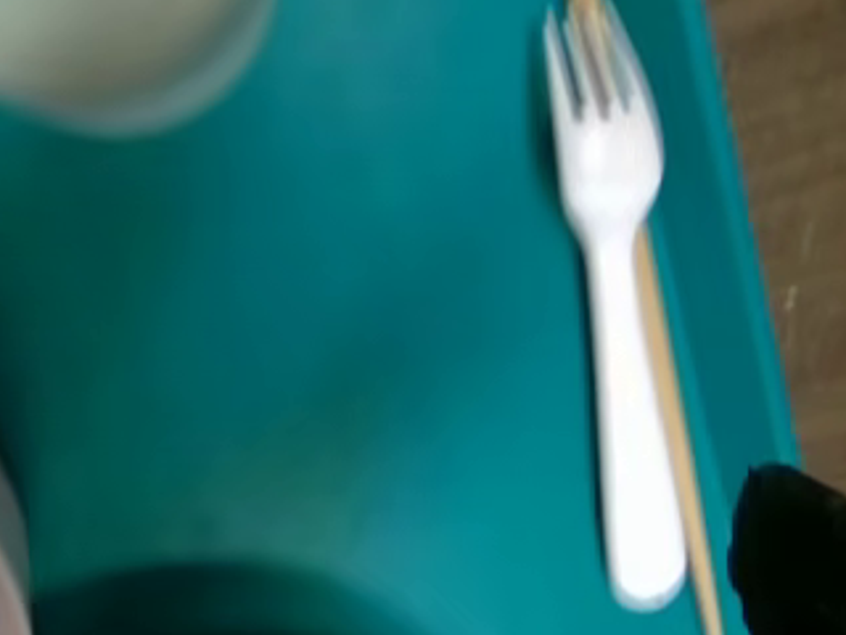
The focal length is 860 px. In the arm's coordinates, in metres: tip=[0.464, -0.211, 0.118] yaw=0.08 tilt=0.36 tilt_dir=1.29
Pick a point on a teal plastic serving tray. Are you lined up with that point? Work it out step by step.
Teal plastic serving tray: at (239, 313)
Spot straight below the gripper: (261, 270)
Gap right in the image ≈ -0.005 m
Gap up in the image ≈ -0.011 m
Image right, in the arm's axes = (cos(yaw), sin(yaw)) = (cos(0.08), sin(0.08)) = (0.997, 0.080)
Image up, in the arm's axes = (-sin(yaw), cos(yaw)) = (-0.080, 0.997)
Move = gap right × image right + gap up × image up = -0.005 × (0.997, 0.080) + (-0.011) × (-0.080, 0.997) = (-0.004, -0.011) m
New position = tip + move = (0.464, -0.211) + (-0.004, -0.011) = (0.460, -0.222) m
Distance to move = √((-0.004)² + (-0.011)²) = 0.012 m
Lined up (within 0.02 m)? 0.012 < 0.02, so yes
